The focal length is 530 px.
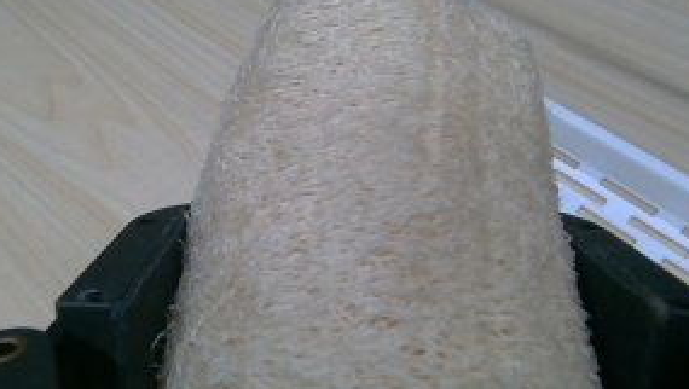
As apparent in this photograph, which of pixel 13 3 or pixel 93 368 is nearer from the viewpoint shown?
pixel 93 368

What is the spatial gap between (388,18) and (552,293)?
50mm

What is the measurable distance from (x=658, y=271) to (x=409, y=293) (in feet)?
0.13

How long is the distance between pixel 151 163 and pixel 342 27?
144 millimetres

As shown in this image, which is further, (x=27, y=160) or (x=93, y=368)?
(x=27, y=160)

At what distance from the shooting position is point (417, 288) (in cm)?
6.3

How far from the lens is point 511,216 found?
7.4 centimetres

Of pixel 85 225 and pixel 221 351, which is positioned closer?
pixel 221 351

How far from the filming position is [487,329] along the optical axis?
0.06 meters

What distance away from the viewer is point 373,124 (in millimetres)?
76

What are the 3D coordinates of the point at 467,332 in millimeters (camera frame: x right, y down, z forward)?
(14, 16, 61)

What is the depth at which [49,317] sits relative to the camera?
6.64 inches

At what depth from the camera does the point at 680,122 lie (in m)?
0.23

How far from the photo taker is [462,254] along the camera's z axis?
2.64 inches

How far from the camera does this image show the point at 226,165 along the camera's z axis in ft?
0.26

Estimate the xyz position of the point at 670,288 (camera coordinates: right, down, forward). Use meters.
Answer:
(0.043, 0.012, 0.072)

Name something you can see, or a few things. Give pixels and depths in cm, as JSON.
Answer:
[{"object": "tan loofah sponge", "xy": [388, 262], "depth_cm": 6.5}]
